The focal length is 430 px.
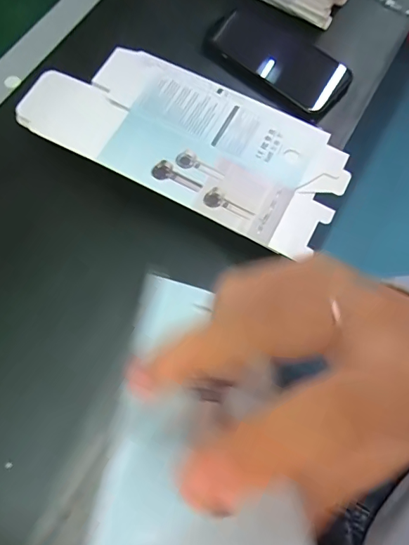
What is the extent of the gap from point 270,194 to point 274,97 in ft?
0.43

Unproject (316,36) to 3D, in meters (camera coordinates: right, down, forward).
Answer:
(0.127, -0.266, 0.490)

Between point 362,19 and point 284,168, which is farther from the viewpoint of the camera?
point 362,19

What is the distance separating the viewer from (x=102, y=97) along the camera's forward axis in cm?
39.3

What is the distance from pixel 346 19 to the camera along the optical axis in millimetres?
509

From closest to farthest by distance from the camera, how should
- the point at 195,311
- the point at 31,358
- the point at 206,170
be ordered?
the point at 195,311 → the point at 206,170 → the point at 31,358

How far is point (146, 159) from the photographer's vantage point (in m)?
0.37

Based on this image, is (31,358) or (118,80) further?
(31,358)

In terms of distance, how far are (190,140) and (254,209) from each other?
85mm

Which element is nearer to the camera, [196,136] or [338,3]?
[196,136]

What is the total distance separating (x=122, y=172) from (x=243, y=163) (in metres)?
0.10

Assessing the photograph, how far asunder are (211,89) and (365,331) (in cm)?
33.0

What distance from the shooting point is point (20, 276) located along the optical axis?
0.47m

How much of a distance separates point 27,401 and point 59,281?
130 mm

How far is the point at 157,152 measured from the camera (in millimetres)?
374

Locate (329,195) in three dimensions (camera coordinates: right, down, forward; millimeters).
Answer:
(108, -66, 372)

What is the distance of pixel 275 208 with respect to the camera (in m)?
0.36

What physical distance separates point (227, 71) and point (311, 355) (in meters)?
0.40

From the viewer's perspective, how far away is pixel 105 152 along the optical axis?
0.37 meters

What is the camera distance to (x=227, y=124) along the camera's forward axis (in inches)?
15.26

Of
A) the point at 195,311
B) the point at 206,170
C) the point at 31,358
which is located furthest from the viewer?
the point at 31,358

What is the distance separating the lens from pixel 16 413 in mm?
451

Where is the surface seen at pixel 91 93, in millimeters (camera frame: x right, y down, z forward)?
(-103, -164, 395)
